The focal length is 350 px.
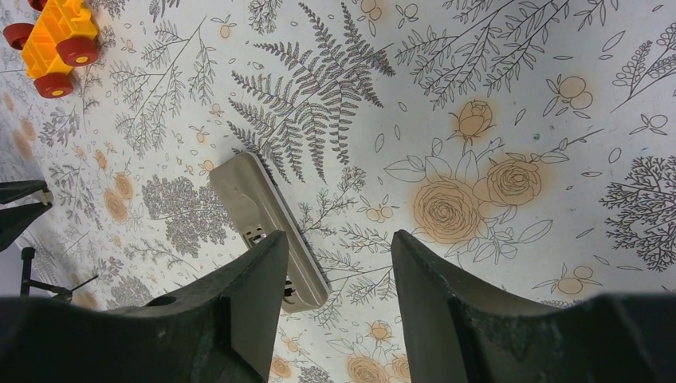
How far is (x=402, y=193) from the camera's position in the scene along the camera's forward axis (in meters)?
0.216

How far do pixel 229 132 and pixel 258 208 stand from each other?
0.065 metres

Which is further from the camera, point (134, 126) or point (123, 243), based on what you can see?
point (123, 243)

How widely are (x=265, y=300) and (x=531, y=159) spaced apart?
0.149m

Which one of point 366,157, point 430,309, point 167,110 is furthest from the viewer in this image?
point 167,110

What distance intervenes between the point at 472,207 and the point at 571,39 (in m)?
0.094

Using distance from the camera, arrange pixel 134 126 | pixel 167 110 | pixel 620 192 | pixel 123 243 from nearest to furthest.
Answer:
pixel 620 192, pixel 167 110, pixel 134 126, pixel 123 243

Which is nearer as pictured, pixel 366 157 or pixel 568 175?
pixel 568 175

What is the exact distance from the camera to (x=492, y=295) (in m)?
0.078

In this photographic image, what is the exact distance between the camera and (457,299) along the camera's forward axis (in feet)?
0.243

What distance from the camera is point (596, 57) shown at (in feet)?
0.491

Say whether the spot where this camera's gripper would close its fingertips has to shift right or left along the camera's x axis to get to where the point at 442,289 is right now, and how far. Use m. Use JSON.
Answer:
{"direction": "right", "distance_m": 0.025}

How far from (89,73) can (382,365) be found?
14.71 inches

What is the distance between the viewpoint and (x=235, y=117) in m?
0.258

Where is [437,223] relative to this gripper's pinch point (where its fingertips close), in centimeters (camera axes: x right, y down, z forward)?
(6.0, -0.1, 6.4)

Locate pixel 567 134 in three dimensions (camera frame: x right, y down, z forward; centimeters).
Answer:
(10.9, -2.9, 16.5)

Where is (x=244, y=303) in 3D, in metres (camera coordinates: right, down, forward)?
(-0.024, 0.027, 0.085)

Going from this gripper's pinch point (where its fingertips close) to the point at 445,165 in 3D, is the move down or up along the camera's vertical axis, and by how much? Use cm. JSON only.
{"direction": "up", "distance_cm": 3.5}

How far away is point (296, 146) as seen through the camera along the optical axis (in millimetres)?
241

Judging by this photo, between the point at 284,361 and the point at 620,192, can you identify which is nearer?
the point at 620,192

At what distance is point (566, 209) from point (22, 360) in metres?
0.206

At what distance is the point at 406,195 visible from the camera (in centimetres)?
21.6

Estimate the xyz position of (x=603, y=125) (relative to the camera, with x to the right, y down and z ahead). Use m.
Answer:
(0.120, -0.032, 0.157)

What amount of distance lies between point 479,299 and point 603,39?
0.142 m

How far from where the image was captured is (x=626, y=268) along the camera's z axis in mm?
174

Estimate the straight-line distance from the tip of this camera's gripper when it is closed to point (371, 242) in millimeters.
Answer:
96

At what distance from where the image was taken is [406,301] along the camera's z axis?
0.390 ft
